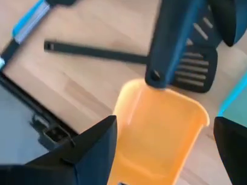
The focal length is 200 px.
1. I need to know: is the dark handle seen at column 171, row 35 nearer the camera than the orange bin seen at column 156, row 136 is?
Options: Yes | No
Yes
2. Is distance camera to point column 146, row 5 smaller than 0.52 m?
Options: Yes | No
Yes
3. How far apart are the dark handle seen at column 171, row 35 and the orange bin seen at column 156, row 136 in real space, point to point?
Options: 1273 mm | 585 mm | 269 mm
269 mm
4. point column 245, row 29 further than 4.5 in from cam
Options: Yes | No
Yes
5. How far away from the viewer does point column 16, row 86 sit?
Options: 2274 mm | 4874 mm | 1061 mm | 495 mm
495 mm
